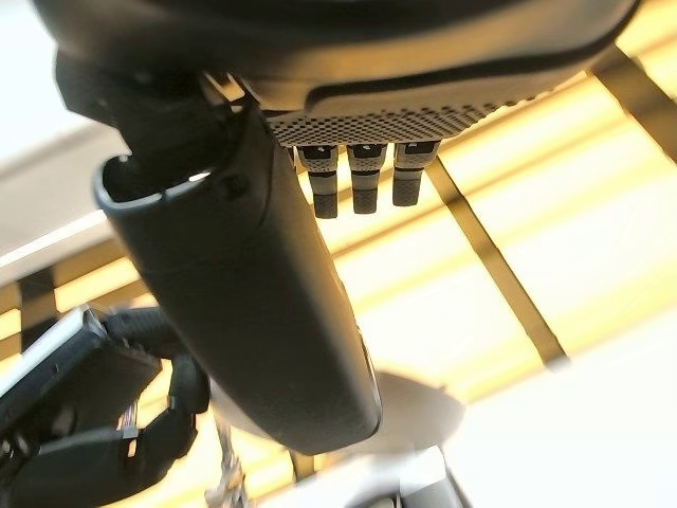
Prompt: what depth is pixel (x=152, y=336) at
A rough figure will do. Reply in plain English.
Response: The range from the camera to pixel (x=152, y=336) is 205 mm.

Prompt: Is distance camera to pixel (x=20, y=472) smaller than 83 mm? Reply YES or NO.
Response: NO

Prompt: Looking at this photo, is pixel (x=300, y=413) or pixel (x=116, y=368) farther from where the picture was taken? Reply in plain English.
Response: In this photo, of pixel (x=300, y=413) and pixel (x=116, y=368), the more distant one is pixel (x=116, y=368).

Prompt: Of pixel (x=12, y=403) and pixel (x=317, y=431), which lies nearer to the camera? Reply in plain English.
Response: From the camera's viewpoint, the closer of pixel (x=12, y=403) and pixel (x=317, y=431) is pixel (x=317, y=431).

Prompt: Depth to pixel (x=130, y=394), please. A rough figure will do. Reply in plain English.
Response: The distance between the lens and pixel (x=130, y=394) is 203 mm.

Prompt: Distance, pixel (x=152, y=336) to pixel (x=300, y=413)? A rough figure will do. Reply in plain English.
Response: distance from pixel (x=152, y=336) to pixel (x=300, y=413) is roughly 149 mm

Prompt: Pixel (x=130, y=394) to pixel (x=20, y=472), how far? A rough figure will do. Reply in plain English.
Response: The direct distance between pixel (x=130, y=394) and pixel (x=20, y=472) works out to 60 mm.

